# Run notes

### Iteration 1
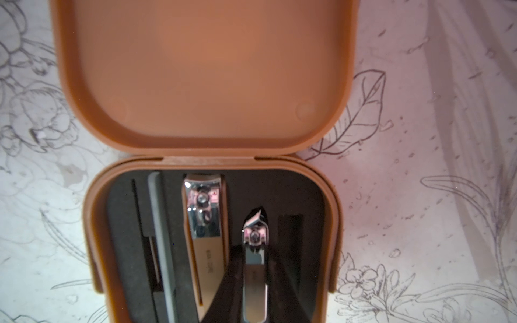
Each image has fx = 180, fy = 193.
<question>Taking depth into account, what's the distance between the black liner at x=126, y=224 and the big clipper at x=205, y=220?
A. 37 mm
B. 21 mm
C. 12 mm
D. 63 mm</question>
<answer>A</answer>

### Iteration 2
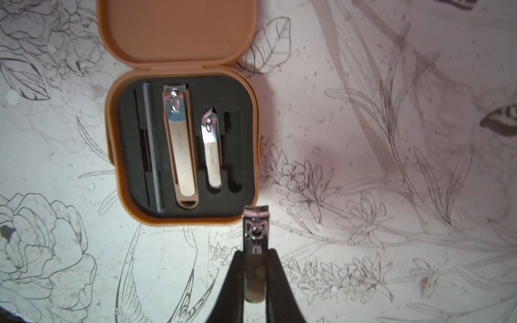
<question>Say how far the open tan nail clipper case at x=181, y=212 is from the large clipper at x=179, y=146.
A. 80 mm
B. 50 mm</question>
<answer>B</answer>
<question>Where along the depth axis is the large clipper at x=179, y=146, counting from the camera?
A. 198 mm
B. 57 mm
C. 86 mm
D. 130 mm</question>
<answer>D</answer>
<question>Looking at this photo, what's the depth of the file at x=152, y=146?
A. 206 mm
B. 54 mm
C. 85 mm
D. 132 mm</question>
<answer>D</answer>

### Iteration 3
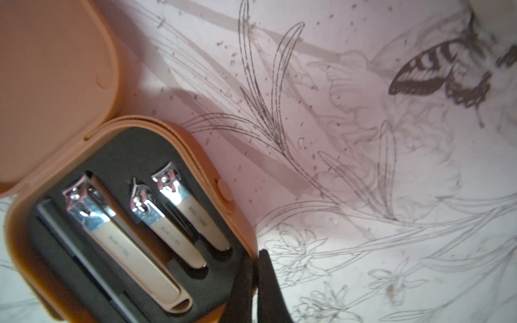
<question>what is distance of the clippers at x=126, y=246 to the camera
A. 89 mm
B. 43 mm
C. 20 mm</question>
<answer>A</answer>
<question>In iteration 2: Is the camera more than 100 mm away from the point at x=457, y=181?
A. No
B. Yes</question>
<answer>B</answer>
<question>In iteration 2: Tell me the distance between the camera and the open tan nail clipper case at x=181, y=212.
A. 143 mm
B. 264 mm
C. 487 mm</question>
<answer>A</answer>
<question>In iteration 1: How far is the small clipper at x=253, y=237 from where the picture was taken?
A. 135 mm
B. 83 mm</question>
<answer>B</answer>
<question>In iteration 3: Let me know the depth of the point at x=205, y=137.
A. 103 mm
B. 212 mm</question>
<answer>A</answer>
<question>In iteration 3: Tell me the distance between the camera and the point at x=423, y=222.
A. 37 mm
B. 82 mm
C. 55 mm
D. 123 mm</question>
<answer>D</answer>
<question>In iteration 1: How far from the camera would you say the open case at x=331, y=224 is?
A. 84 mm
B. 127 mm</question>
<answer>A</answer>
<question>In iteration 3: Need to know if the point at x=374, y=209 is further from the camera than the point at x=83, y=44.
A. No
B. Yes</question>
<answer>B</answer>
